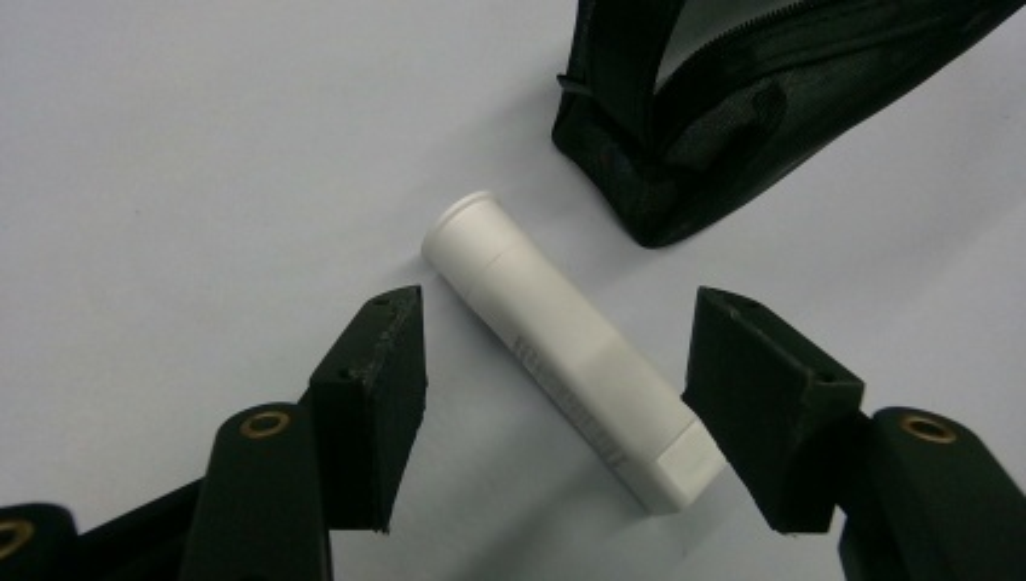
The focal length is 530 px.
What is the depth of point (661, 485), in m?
0.117
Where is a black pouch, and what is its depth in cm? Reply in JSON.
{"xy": [681, 148], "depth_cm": 13.4}
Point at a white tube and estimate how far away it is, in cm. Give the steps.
Location: (618, 400)
Edges: (446, 211), (699, 492)
Apparent size = sqrt((699 - 446)^2 + (492 - 211)^2) = 378 px
Physical size: about 9.1 cm
Depth = focal length * physical size / apparent size = 530 * 9.1 / 378 = 12.8 cm
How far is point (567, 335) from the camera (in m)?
0.127
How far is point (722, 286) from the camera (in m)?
0.161
